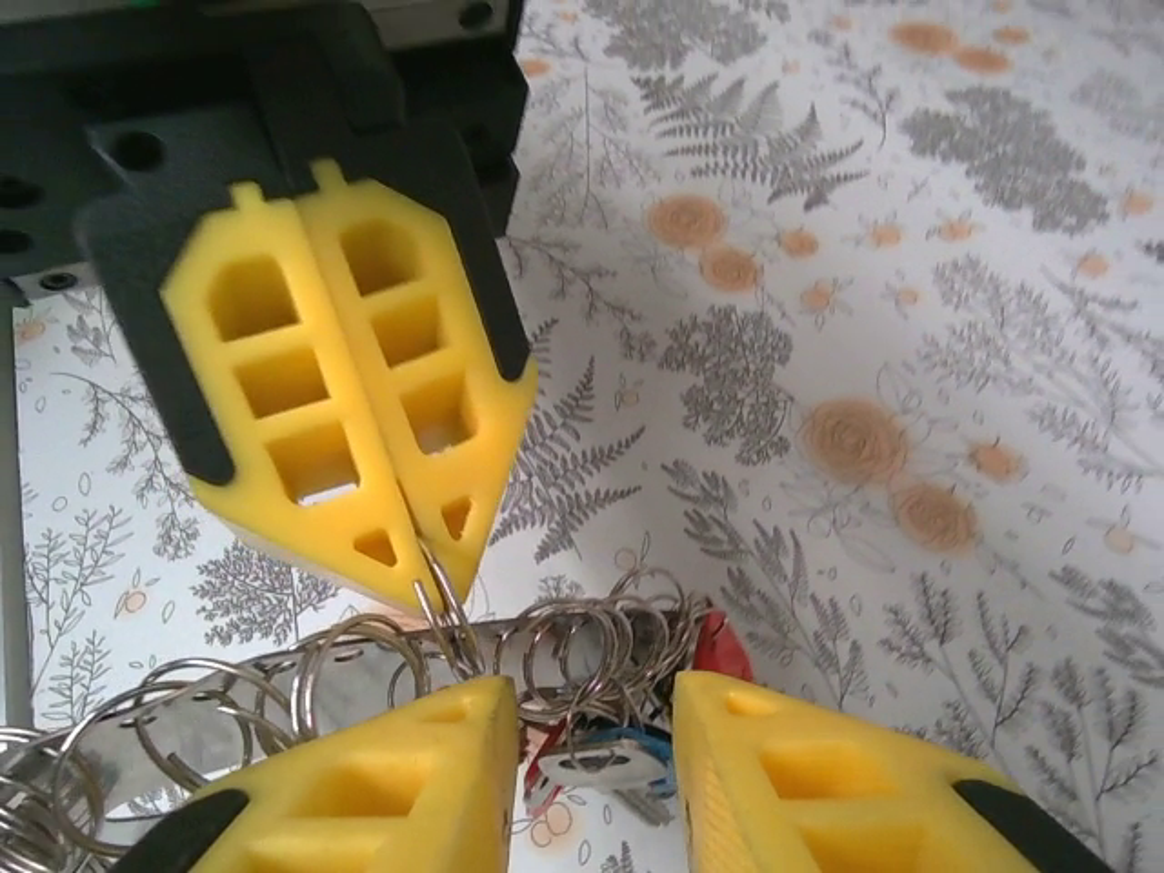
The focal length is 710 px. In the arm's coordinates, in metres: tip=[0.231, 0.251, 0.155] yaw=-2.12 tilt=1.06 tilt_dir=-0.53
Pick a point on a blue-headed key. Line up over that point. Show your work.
Blue-headed key: at (659, 750)
Where the gripper would land: (604, 789)
Error right in the picture ≈ 0.012 m
Error up in the picture ≈ 0.006 m
Picture right, in the arm's axes = (cos(yaw), sin(yaw)) = (cos(-2.12), sin(-2.12)) = (-0.522, -0.853)
Picture up, in the arm's axes = (-sin(yaw), cos(yaw)) = (0.853, -0.522)
Move = error right × picture right + error up × picture up = 0.012 × (-0.522, -0.853) + 0.006 × (0.853, -0.522) = (-0.001, -0.013) m
New position = tip + move = (0.231, 0.251) + (-0.001, -0.013) = (0.230, 0.238) m
Distance to move = √((-0.001)² + (-0.013)²) = 0.013 m
Lined up before the move (within 0.02 m)? 0.013 < 0.02, so yes
